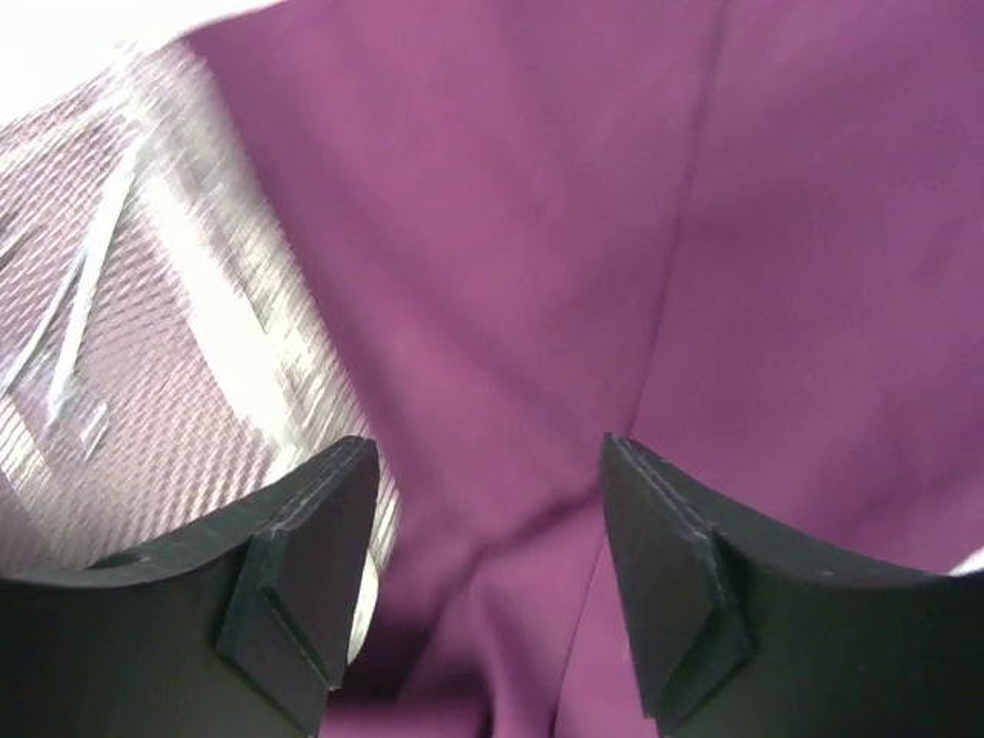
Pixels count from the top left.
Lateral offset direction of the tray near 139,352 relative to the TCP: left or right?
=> left
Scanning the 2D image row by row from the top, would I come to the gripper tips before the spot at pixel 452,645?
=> yes
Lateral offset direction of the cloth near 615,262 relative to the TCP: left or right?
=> right
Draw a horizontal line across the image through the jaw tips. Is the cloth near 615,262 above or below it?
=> above
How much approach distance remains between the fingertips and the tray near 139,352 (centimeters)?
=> 10 cm
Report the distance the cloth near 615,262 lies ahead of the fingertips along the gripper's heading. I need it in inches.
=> 4 in
